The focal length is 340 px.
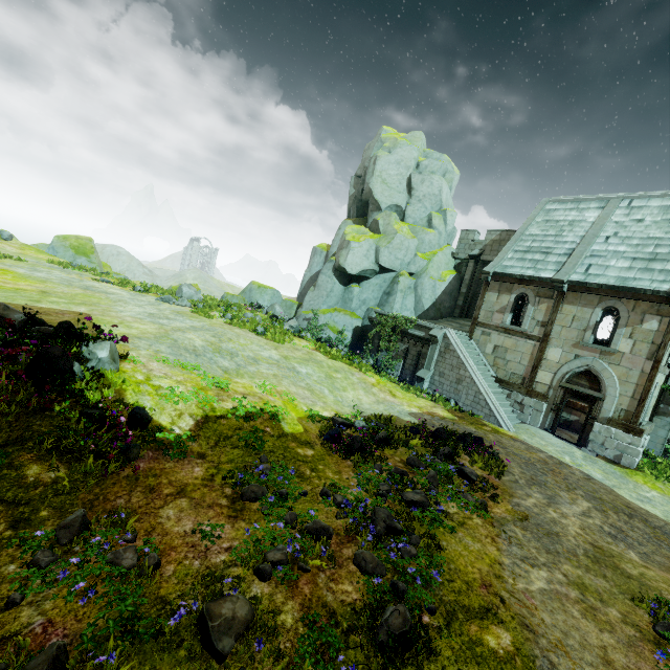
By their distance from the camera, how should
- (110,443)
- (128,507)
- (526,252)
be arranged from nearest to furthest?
(128,507)
(110,443)
(526,252)

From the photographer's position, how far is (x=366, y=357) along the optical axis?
23.4 meters

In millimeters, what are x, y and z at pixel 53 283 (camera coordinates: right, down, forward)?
(-13346, -2460, 15906)

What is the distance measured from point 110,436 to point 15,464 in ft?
4.20

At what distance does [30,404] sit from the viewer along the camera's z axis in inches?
229

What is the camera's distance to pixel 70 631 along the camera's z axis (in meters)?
3.54

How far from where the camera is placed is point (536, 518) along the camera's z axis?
27.4 feet

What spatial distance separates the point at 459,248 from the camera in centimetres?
2697

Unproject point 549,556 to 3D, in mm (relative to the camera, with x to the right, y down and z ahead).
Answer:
(4446, 4598, 6957)

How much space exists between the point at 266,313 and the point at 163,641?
21699mm

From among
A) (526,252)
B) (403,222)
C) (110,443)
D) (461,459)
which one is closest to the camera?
(110,443)

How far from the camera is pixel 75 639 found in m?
3.49

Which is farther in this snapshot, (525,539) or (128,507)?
(525,539)

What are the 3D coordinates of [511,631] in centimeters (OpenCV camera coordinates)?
(259, 436, 493)

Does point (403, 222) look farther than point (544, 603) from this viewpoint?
Yes

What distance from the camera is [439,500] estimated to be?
799cm

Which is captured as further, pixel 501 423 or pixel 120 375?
pixel 501 423

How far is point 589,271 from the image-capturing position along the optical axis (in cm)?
1648

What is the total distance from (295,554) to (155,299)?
17295 millimetres

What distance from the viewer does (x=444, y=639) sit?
4539 millimetres

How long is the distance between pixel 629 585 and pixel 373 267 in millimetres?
20808

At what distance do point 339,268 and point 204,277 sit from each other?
50719mm

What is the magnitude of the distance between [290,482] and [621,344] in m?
16.1
